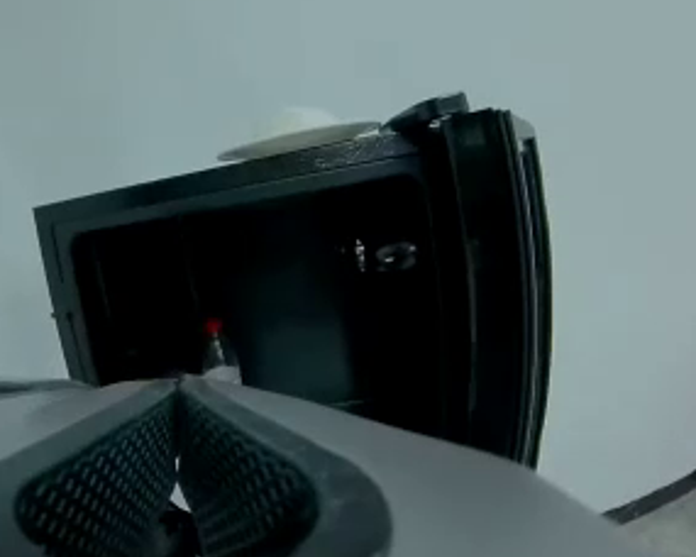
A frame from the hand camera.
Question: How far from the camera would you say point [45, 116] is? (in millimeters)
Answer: 496 millimeters

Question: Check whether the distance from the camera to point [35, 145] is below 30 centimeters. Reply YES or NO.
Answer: NO

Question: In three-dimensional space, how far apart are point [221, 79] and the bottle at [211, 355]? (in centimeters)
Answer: 47.3 centimeters

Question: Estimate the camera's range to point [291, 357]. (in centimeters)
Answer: 64.4 centimeters

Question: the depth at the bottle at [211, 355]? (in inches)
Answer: 23.0 inches

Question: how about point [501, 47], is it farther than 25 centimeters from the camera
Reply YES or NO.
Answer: YES

